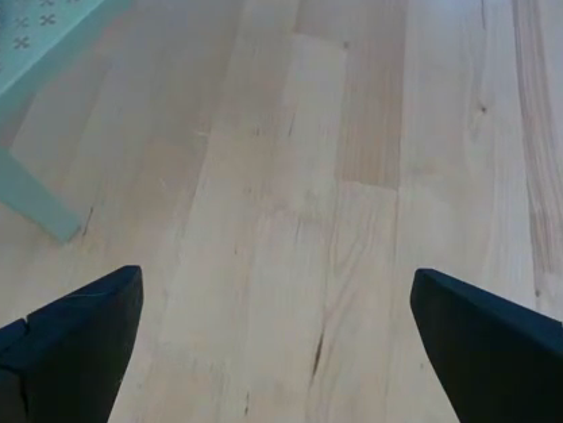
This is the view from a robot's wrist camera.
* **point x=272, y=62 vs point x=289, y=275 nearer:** point x=289, y=275
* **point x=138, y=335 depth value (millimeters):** 262
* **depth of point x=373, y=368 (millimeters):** 274
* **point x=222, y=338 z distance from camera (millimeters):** 268
